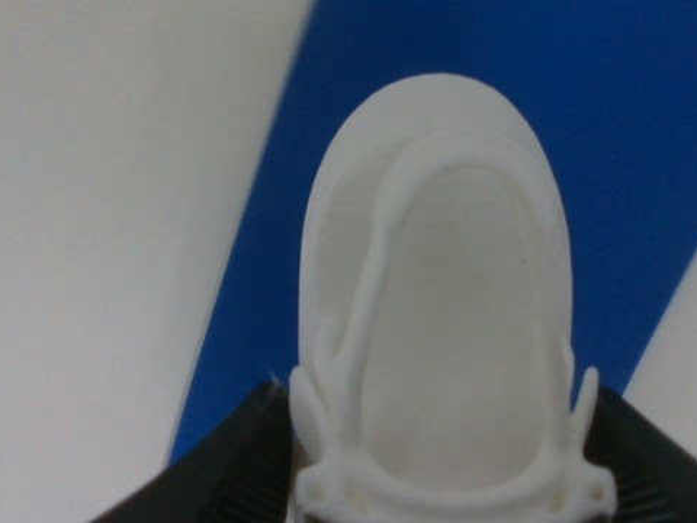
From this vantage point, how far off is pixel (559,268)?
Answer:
6.3 in
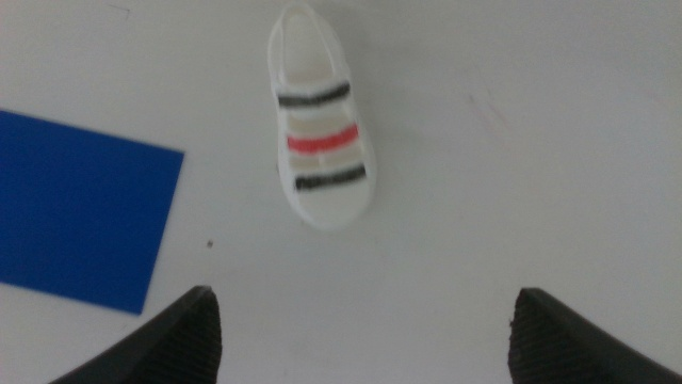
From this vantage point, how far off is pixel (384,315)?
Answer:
12.0 in
